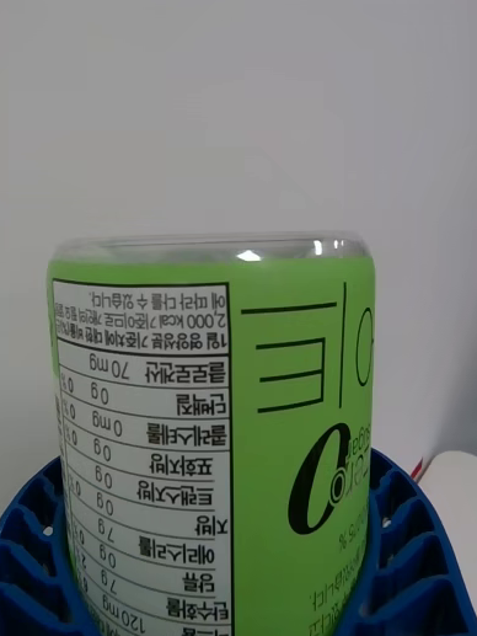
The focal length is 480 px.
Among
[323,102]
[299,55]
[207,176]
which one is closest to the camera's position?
[207,176]

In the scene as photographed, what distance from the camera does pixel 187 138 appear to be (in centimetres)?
21.8

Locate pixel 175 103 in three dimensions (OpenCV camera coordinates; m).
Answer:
(-0.028, -0.095, 0.208)

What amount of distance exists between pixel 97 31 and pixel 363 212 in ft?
0.770

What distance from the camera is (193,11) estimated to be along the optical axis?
200 millimetres

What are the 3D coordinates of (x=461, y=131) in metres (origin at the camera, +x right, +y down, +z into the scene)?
(0.208, -0.174, 0.445)

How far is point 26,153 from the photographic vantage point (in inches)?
6.63

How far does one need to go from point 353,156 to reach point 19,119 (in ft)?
0.749

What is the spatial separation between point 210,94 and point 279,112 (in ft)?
0.172

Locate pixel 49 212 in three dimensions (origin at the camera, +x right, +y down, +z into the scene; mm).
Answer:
(-73, -41, 181)

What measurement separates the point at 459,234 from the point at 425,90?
0.182 metres

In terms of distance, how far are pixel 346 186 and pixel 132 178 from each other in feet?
0.576

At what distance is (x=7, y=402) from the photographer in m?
0.196

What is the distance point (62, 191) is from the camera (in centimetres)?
18.2

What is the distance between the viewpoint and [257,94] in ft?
0.795

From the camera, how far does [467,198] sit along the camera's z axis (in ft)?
1.634

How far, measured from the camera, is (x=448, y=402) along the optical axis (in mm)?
625

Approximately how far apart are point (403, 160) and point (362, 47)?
108 mm

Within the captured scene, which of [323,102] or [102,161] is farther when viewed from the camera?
[323,102]

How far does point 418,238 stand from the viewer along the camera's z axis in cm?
44.1

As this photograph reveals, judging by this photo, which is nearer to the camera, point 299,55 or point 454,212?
point 299,55

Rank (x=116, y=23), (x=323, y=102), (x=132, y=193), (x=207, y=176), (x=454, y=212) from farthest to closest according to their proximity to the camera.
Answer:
(x=454, y=212)
(x=323, y=102)
(x=207, y=176)
(x=132, y=193)
(x=116, y=23)

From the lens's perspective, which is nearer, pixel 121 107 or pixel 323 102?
pixel 121 107
